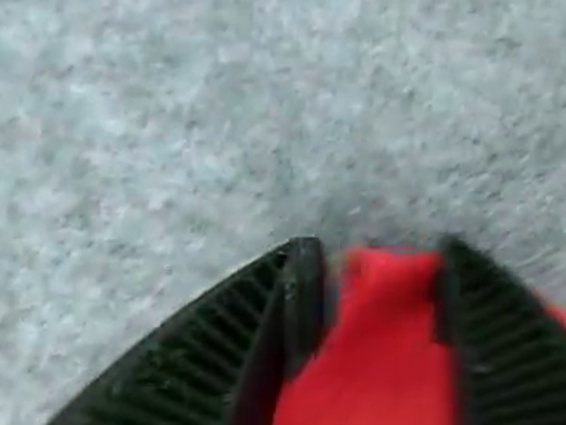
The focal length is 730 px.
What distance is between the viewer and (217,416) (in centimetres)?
9.3

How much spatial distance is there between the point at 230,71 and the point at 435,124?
37 mm

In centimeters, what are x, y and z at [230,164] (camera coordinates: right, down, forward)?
(-0.9, -0.8, 12.5)

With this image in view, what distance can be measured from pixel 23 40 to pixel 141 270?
42 mm

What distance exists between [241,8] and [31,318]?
6.4 cm

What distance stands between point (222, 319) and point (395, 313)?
35 millimetres

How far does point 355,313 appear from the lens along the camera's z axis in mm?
127

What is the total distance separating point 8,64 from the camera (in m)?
0.118

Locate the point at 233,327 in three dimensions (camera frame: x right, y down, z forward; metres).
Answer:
(-0.007, 0.017, 0.109)

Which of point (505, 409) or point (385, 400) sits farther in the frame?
point (385, 400)

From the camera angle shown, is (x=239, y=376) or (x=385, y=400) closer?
(x=239, y=376)

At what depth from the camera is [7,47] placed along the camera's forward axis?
11.8 centimetres

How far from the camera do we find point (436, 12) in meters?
0.119

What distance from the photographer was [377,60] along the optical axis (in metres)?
0.121

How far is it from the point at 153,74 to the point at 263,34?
19mm

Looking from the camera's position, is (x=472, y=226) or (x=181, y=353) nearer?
(x=181, y=353)

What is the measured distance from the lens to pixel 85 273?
13.0cm

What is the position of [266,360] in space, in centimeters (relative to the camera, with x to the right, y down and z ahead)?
(-0.2, 2.2, 11.1)

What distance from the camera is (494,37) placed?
12.1 cm

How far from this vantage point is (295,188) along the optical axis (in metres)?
0.127

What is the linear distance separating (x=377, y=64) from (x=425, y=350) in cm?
5.2
